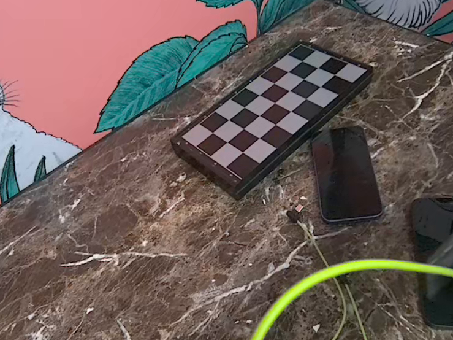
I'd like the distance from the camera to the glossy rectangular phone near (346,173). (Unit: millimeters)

523

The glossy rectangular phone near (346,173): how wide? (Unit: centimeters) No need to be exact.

7

